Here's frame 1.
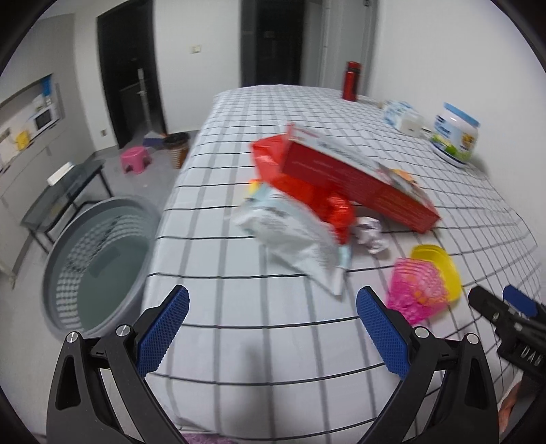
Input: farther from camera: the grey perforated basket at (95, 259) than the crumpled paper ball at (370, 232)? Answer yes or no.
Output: Yes.
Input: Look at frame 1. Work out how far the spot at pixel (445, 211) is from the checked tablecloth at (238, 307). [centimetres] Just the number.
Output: 34.1
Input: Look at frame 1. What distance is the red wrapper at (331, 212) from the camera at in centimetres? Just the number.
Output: 18.9
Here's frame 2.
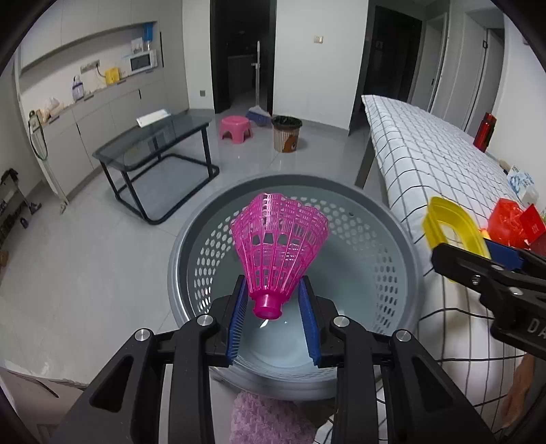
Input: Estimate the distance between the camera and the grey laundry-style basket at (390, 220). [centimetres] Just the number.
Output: 22.6
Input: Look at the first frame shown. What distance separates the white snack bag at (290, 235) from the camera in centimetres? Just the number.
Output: 16.7
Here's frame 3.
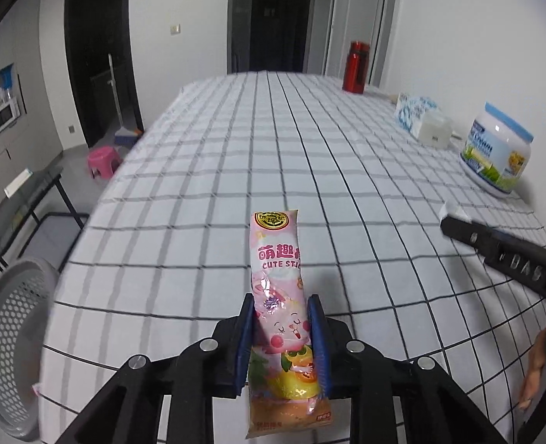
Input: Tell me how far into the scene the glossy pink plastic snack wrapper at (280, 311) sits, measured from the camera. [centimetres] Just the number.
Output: 10.3
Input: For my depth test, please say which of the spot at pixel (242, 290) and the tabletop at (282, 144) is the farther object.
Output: tabletop at (282, 144)
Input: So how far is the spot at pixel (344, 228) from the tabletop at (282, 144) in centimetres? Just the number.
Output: 18.0
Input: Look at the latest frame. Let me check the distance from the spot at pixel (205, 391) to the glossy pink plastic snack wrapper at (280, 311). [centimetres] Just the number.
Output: 5.5
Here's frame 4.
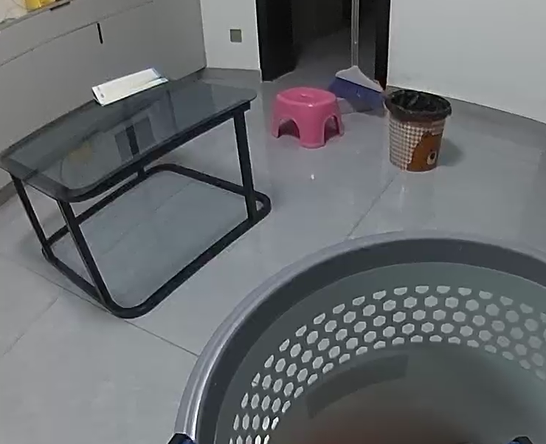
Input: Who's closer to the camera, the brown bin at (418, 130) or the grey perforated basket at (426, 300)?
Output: grey perforated basket
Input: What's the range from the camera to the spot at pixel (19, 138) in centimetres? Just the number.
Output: 196.2
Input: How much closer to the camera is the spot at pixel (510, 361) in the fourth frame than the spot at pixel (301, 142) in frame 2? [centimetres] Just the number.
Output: 158.5
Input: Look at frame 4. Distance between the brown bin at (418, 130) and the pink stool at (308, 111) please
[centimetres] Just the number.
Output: 49.8
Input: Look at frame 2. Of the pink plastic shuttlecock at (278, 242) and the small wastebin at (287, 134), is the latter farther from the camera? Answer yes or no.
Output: Yes.
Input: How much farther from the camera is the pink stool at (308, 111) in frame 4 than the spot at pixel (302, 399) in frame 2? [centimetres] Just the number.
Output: 180.0
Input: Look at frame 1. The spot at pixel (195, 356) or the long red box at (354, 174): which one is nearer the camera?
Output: spot at pixel (195, 356)
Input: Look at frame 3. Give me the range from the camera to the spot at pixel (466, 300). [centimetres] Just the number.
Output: 16.5
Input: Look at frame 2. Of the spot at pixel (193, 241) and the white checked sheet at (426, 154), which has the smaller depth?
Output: spot at pixel (193, 241)
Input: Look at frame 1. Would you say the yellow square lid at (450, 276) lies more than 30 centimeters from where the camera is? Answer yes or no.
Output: No.
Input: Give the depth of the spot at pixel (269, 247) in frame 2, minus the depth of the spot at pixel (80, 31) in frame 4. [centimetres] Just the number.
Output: -195.5
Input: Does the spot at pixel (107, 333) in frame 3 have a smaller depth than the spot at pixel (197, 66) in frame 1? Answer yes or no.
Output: Yes.
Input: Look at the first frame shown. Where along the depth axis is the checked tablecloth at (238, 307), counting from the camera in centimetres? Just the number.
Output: 16.3
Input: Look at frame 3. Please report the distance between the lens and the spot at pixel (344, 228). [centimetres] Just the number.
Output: 22.5
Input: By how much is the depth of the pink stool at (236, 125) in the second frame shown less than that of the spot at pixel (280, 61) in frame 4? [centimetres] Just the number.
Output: 114.6
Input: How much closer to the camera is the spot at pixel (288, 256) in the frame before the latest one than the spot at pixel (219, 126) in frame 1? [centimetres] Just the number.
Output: 31.5
